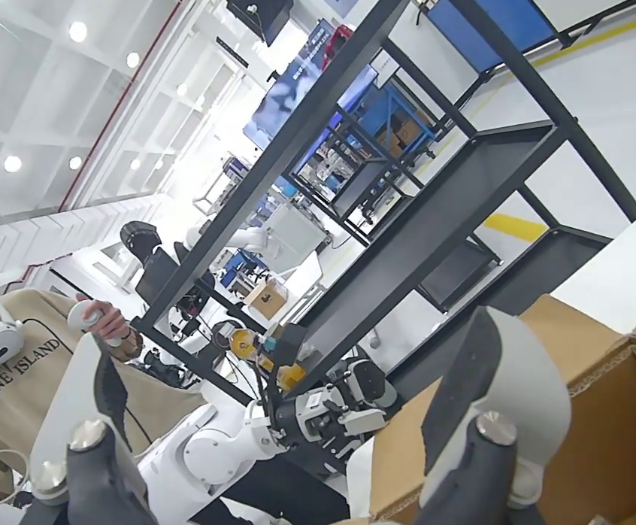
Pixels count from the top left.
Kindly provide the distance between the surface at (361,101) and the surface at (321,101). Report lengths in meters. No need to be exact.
2.4
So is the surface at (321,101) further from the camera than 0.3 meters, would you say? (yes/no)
Yes.
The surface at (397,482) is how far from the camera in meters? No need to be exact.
0.3
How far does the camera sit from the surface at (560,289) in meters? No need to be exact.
0.5
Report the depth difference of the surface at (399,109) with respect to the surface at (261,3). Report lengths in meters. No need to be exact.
-0.6
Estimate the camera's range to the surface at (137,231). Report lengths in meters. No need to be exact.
1.6
